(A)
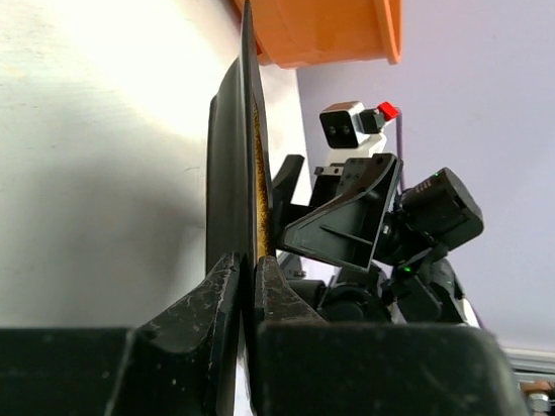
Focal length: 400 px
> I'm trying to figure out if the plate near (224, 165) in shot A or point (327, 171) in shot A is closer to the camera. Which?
Measured from the camera, the closer of the plate near (224, 165) in shot A and point (327, 171) in shot A is the plate near (224, 165) in shot A.
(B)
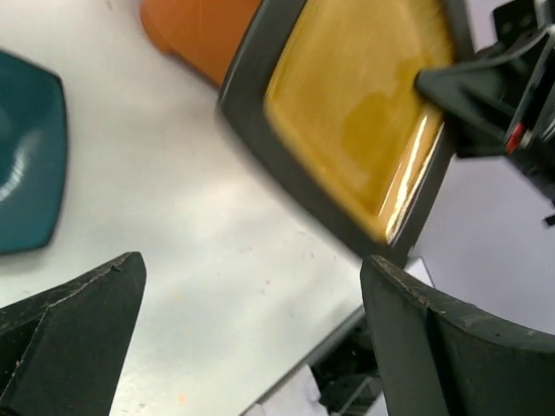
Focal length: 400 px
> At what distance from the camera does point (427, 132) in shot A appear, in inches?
The depth of point (427, 132) in shot A is 26.1 inches.
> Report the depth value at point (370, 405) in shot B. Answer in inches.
Point (370, 405) in shot B appears at a camera distance of 22.5 inches.
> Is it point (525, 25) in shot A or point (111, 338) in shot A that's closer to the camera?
The nearer to the camera, of point (525, 25) in shot A and point (111, 338) in shot A, is point (111, 338) in shot A.
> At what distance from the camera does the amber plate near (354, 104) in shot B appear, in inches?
In camera coordinates, the amber plate near (354, 104) in shot B has a depth of 8.9 inches.
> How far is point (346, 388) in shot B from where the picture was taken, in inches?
Relative to the camera, point (346, 388) in shot B sits at a depth of 20.6 inches.
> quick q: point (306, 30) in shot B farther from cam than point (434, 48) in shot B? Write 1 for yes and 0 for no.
0
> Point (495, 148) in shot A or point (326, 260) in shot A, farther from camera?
Ranking point (495, 148) in shot A and point (326, 260) in shot A by depth, the farther comes out as point (495, 148) in shot A.
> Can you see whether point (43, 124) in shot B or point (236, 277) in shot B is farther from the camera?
Looking at point (43, 124) in shot B and point (236, 277) in shot B, the one further back is point (236, 277) in shot B.
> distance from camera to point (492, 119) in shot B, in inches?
The scene depth at point (492, 119) in shot B is 11.7 inches.
